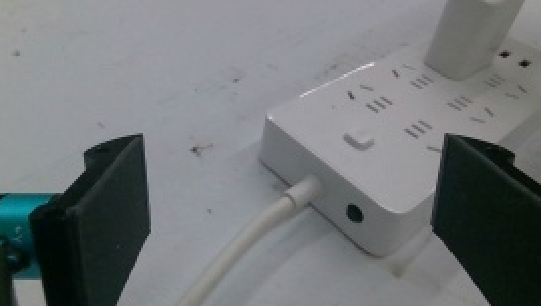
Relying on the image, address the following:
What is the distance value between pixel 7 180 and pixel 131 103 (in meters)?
0.083

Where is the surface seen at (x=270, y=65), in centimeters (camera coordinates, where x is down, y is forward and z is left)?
(-6.3, 31.4, 0.0)

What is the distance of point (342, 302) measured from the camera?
0.180m

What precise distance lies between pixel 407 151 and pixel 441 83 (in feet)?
0.248

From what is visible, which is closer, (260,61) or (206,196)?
(206,196)

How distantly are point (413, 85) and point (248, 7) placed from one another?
18.5 centimetres

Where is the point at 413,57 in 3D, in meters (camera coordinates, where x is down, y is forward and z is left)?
(-0.061, 0.284, -0.091)

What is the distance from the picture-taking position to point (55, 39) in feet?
1.010

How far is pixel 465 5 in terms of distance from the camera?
0.808ft

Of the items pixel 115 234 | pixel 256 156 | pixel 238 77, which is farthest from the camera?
pixel 238 77

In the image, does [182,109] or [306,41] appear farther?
[306,41]

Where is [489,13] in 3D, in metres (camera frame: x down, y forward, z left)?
(-0.076, 0.242, -0.119)

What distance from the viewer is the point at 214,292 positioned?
17.6cm

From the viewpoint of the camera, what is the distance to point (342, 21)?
0.384 m

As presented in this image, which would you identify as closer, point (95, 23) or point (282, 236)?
point (282, 236)

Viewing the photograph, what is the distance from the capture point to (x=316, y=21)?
0.378m

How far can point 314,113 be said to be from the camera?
0.224m

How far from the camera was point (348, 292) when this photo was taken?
18.4 centimetres

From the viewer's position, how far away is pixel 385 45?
0.358m

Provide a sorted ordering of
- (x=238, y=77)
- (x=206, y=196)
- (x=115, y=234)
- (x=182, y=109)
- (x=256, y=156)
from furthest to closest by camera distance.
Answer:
(x=238, y=77) > (x=182, y=109) > (x=256, y=156) > (x=206, y=196) > (x=115, y=234)

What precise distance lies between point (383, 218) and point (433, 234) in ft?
0.143

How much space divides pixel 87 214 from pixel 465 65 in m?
0.250

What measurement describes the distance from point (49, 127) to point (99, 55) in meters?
0.081
